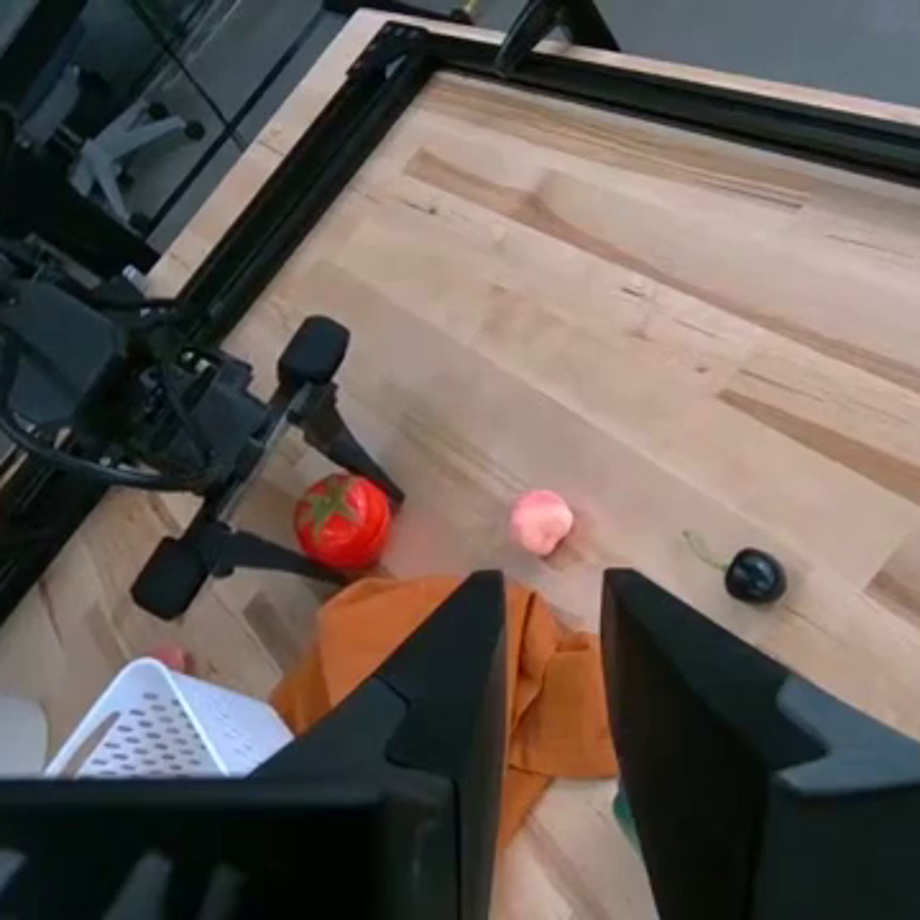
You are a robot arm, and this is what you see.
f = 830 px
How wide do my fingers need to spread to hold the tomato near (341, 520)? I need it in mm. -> About 55 millimeters
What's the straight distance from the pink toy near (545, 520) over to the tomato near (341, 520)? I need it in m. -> About 0.122 meters
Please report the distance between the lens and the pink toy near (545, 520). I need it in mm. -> About 417 millimeters
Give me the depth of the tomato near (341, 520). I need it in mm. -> About 467 millimeters
